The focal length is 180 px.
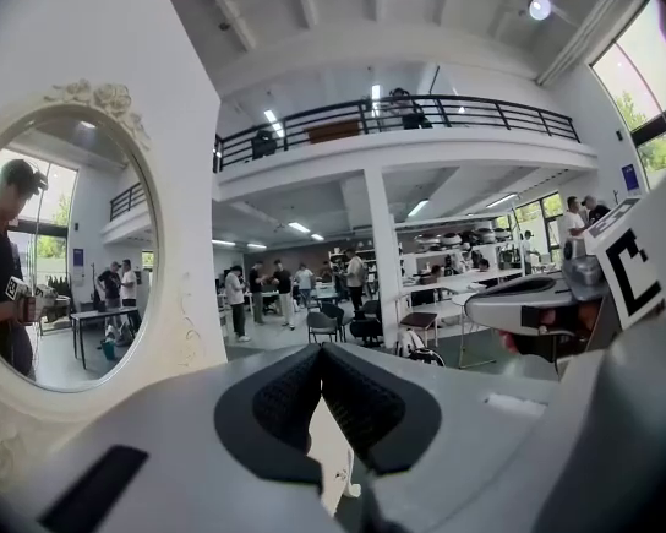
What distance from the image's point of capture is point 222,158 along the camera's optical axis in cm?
261.2

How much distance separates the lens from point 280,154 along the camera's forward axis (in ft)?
7.64

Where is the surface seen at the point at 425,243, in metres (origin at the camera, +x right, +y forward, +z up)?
(1.280, 2.399, 0.303)

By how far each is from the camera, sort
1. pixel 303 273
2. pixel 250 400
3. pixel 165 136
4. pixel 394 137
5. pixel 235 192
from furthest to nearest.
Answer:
pixel 303 273 > pixel 235 192 > pixel 394 137 > pixel 165 136 > pixel 250 400

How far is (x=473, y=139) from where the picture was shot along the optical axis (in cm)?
197.3

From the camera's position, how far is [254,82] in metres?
2.50

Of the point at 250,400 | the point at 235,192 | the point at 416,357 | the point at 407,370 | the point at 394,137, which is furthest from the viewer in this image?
the point at 235,192

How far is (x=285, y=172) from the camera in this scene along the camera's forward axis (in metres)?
2.38

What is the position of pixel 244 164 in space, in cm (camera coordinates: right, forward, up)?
(-137.5, 241.0, 156.3)

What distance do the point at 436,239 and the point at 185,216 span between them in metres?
2.72

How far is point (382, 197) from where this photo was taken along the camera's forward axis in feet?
7.37

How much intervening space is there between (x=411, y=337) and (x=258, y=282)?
12.983 ft

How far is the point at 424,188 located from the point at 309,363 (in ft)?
13.79

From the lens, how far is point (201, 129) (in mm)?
508

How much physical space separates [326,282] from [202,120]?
177.02 inches

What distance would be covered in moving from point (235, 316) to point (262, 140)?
3.42 meters

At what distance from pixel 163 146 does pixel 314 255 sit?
480.8cm

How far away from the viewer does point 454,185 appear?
309.3 centimetres

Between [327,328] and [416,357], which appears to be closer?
[416,357]

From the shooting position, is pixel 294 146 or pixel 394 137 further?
pixel 294 146

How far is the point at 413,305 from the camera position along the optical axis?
2842mm

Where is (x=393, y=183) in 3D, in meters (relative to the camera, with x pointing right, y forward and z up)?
(1.140, 3.123, 1.522)
